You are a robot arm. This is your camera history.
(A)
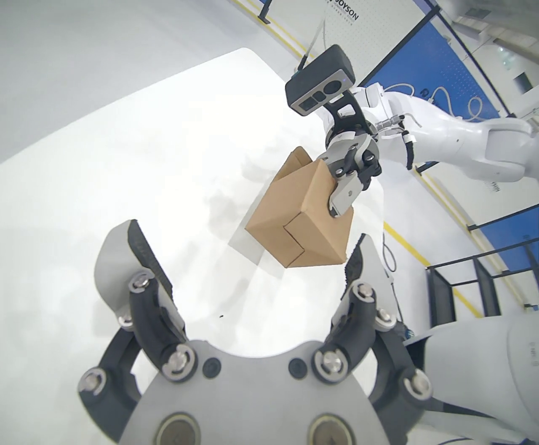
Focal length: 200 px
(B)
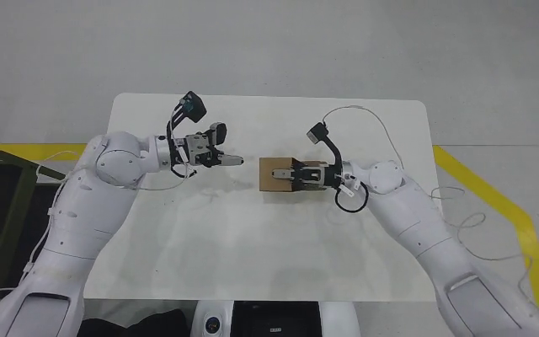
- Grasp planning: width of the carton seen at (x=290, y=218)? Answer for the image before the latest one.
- Around 10.5 cm.
